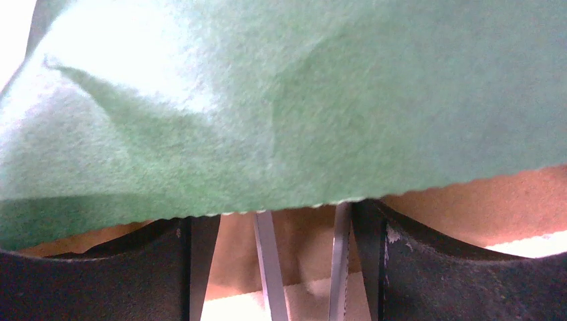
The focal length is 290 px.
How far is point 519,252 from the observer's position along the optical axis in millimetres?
122

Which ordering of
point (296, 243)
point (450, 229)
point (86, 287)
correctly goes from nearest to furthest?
point (86, 287)
point (450, 229)
point (296, 243)

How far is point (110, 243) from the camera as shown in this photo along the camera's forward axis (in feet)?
0.26

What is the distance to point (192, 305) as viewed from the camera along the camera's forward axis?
0.10 metres

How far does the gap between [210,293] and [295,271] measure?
52 mm

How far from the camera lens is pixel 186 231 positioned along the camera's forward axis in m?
0.10

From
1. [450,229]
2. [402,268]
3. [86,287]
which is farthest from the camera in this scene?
[450,229]

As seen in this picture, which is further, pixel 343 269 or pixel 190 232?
pixel 343 269

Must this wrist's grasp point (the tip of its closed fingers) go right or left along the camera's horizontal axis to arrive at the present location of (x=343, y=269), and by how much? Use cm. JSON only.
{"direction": "right", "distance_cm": 2.8}

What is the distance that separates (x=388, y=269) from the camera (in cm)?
9.4

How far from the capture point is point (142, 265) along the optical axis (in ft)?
0.23

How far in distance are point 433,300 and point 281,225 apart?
9.9cm

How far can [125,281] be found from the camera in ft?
0.20

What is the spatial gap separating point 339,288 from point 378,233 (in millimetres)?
51

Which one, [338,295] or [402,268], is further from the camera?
[338,295]

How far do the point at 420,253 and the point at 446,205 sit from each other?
0.08 meters

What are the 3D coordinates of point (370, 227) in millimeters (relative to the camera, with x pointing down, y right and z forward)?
(25, 33, 115)

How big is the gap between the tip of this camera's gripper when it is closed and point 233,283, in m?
0.06

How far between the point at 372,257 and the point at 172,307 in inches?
2.87

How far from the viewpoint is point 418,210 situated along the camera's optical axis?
13.9 cm

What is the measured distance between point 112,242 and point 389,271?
84 millimetres

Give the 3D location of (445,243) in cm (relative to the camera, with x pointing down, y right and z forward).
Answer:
(2.2, 4.3, 7.9)

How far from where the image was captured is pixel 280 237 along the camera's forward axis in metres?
0.16

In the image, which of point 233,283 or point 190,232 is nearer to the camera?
point 190,232

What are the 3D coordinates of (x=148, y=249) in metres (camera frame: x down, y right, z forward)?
(0.022, -0.036, 0.074)

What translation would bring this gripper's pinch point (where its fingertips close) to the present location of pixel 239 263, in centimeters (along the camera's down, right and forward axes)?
(4.0, -2.7, 1.3)
